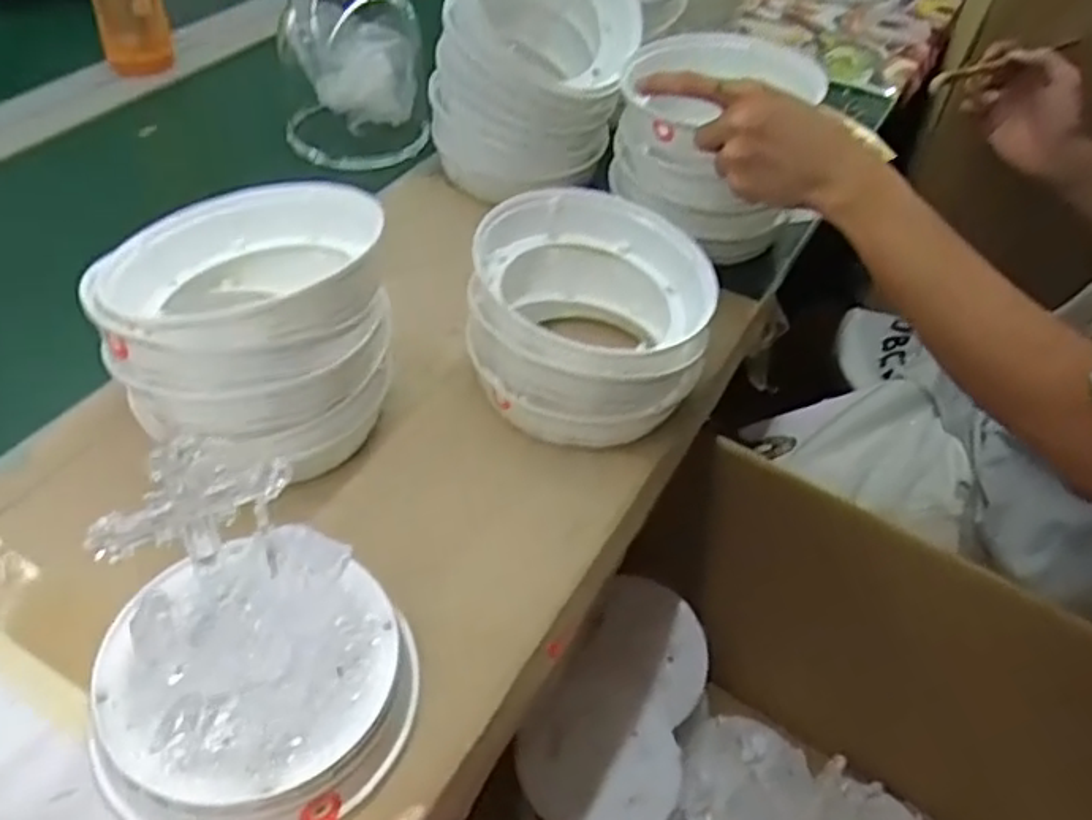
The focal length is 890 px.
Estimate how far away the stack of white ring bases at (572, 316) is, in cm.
58.5
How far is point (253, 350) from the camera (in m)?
0.456
